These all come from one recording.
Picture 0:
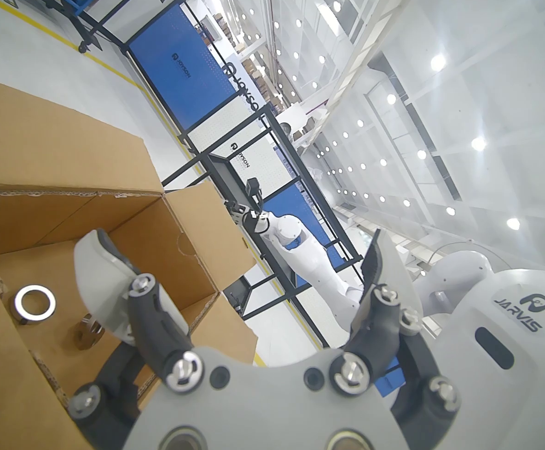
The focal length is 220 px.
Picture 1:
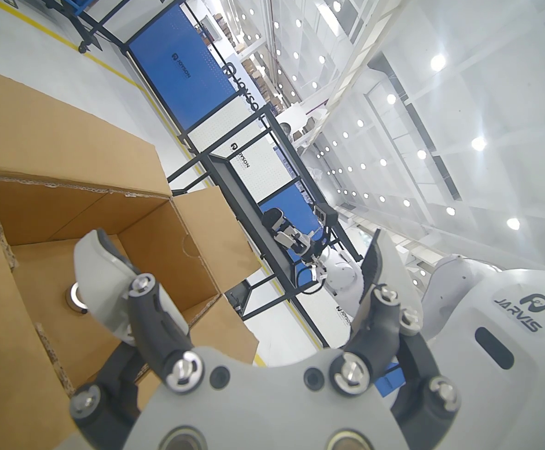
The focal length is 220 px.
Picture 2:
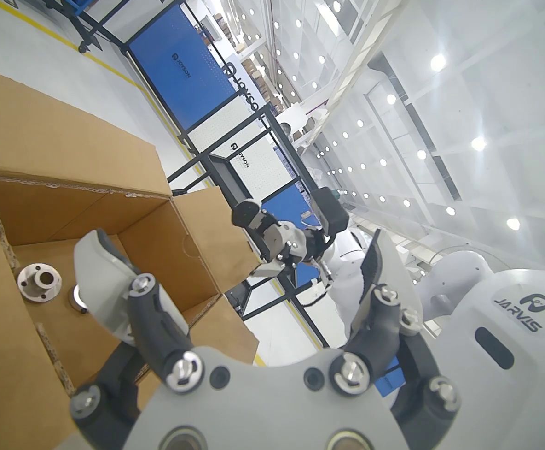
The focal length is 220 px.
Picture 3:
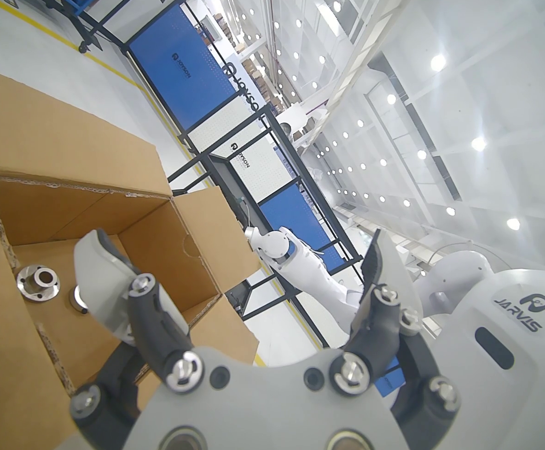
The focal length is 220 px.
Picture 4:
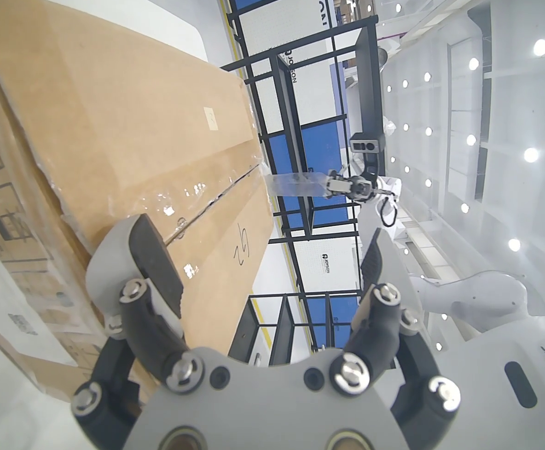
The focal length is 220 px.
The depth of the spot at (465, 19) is 3.37 metres.
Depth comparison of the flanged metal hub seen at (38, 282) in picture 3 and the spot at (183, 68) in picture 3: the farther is the spot at (183, 68) in picture 3.
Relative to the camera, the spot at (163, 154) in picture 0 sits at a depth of 2.27 metres.
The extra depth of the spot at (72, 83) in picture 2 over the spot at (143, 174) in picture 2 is 1.13 metres.
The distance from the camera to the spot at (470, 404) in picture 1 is 0.26 metres.
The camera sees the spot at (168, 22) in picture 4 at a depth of 0.41 metres.
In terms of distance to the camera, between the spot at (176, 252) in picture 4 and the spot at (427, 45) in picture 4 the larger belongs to the spot at (427, 45) in picture 4.
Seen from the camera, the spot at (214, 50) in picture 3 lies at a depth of 2.94 metres.
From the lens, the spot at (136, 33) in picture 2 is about 2.69 metres away.
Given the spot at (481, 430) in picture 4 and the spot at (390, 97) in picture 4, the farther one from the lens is the spot at (390, 97) in picture 4.
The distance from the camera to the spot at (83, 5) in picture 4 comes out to 0.24 metres.
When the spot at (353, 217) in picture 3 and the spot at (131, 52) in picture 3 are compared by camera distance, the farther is the spot at (353, 217) in picture 3.
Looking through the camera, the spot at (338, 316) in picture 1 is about 3.30 metres away.
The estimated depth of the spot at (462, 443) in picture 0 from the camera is 0.25 metres.
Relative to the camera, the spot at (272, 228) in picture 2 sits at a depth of 0.37 metres.
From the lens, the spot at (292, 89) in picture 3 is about 5.60 metres away.
